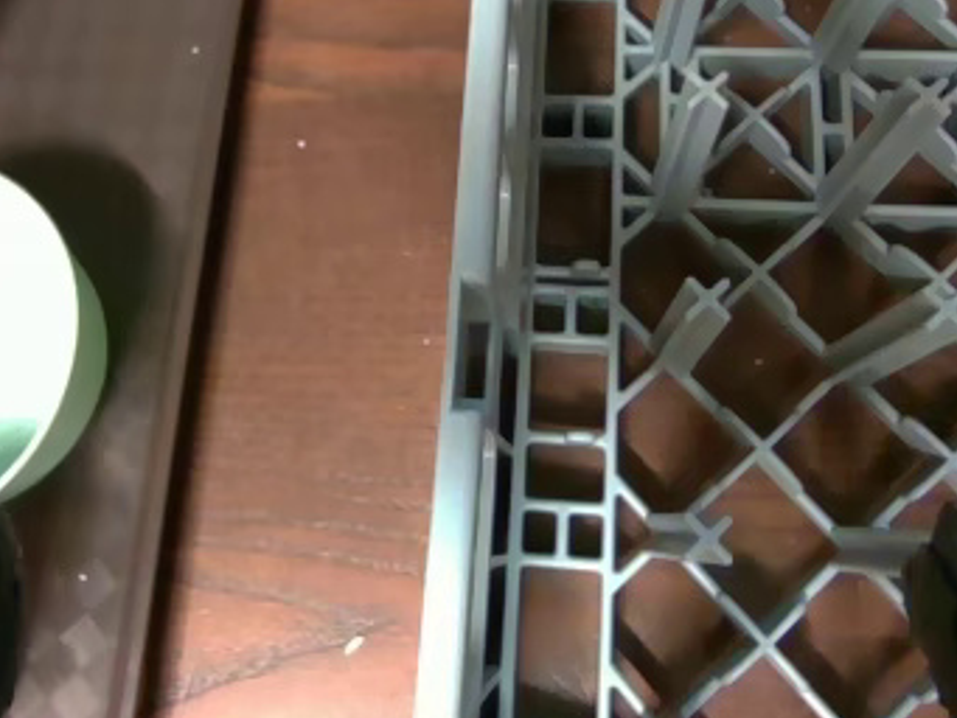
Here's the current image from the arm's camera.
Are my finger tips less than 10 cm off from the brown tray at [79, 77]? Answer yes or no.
no
